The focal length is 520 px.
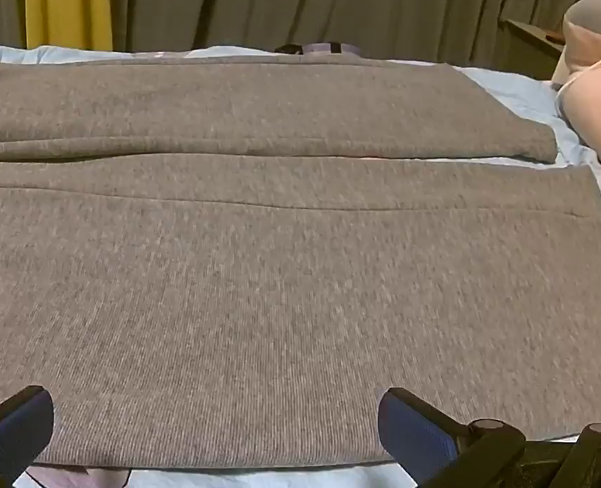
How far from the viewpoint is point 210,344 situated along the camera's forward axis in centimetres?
24.0

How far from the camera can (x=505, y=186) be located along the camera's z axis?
40.0 centimetres

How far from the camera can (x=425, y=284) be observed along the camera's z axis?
29.9 centimetres

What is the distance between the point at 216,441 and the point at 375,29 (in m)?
1.207

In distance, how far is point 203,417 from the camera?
0.678 ft

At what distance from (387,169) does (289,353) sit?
0.654 ft

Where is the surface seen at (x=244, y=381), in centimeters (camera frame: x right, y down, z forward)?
(-2.4, 6.1, 22.6)

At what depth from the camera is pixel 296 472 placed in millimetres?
196

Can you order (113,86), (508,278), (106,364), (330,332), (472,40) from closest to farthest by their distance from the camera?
(106,364), (330,332), (508,278), (113,86), (472,40)

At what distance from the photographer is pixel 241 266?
0.941ft

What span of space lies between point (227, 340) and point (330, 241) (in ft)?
0.333

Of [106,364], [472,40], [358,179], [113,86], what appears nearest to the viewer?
[106,364]

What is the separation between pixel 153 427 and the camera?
198 mm

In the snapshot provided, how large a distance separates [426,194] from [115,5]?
3.225ft

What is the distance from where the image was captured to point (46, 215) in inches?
11.67

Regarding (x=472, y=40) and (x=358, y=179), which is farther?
(x=472, y=40)

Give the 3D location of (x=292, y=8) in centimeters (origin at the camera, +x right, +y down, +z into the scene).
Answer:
(-0.4, -56.4, 116.7)

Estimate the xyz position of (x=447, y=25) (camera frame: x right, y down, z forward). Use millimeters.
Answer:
(385, -549, 1209)

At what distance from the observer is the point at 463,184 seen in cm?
39.1

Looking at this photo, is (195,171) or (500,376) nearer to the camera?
(500,376)

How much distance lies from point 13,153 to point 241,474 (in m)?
0.295

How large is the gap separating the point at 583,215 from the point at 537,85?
0.312 m

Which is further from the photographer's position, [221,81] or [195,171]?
[221,81]
